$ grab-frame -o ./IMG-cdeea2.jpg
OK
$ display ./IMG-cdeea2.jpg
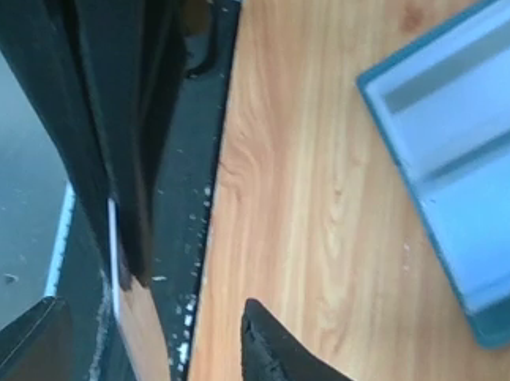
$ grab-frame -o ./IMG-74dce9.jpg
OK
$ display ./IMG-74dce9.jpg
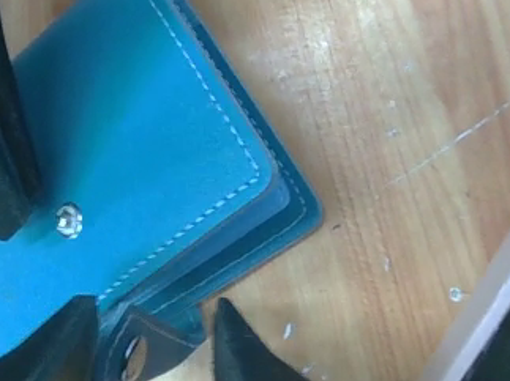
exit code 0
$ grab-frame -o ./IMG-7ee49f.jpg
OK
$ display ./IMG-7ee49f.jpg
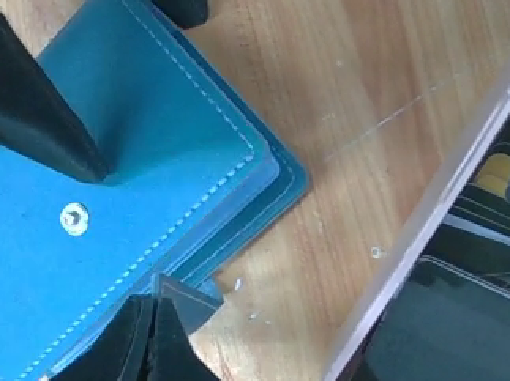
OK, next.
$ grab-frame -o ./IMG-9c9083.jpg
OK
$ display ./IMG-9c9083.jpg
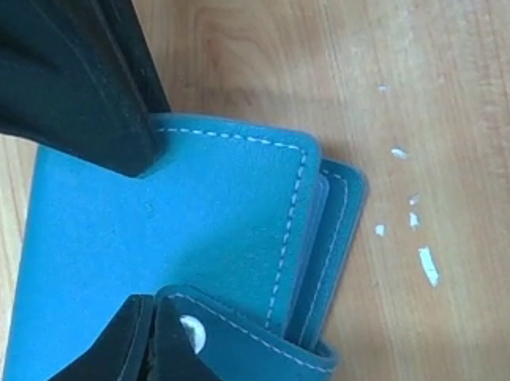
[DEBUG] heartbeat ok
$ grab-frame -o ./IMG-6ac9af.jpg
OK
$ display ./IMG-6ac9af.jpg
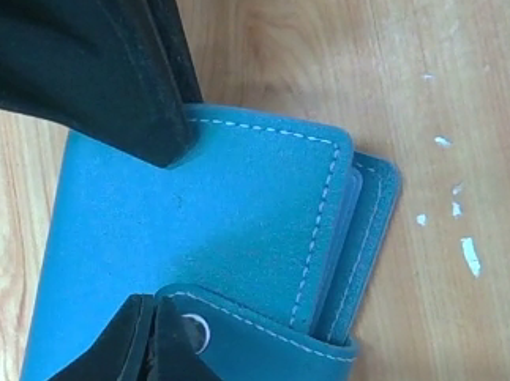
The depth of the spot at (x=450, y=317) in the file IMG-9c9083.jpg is 6.2 inches.
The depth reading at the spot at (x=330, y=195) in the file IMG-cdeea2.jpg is 14.2 inches.
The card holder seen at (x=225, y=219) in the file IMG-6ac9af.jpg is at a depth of 6.0 inches.
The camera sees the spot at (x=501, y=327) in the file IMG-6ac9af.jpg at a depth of 6.2 inches.
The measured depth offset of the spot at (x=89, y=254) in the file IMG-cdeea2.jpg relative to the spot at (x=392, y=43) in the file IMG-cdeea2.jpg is 2.6 inches.
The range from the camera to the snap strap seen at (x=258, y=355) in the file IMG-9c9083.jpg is 5.8 inches.
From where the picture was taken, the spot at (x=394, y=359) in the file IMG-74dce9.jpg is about 6.4 inches away.
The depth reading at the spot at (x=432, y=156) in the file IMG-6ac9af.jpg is 6.3 inches.
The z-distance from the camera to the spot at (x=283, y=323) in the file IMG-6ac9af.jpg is 5.9 inches.
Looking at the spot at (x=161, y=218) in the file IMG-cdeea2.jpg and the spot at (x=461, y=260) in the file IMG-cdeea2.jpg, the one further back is the spot at (x=161, y=218) in the file IMG-cdeea2.jpg.
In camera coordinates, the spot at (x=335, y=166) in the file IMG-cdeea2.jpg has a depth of 14.5 inches.
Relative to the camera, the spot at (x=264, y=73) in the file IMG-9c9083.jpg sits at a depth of 6.5 inches.
